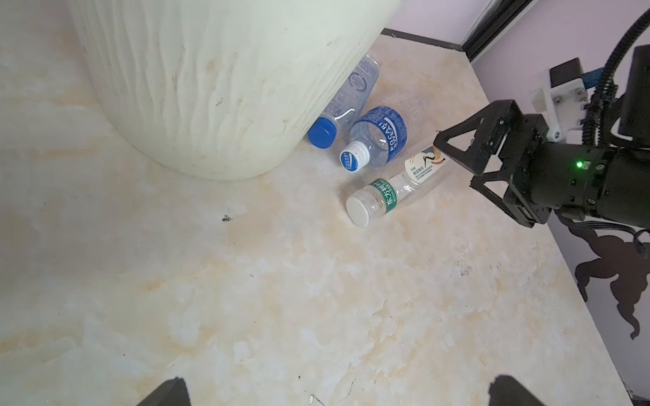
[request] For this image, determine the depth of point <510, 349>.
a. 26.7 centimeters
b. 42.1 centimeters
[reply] b
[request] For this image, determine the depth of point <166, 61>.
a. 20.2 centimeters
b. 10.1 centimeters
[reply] a
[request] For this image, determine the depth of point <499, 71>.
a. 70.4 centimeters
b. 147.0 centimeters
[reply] a
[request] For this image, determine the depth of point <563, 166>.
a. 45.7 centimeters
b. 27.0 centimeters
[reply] b
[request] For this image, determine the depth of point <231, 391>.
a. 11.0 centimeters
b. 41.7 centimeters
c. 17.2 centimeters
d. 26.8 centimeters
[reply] d
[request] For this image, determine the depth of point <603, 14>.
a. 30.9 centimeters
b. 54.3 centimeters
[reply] b
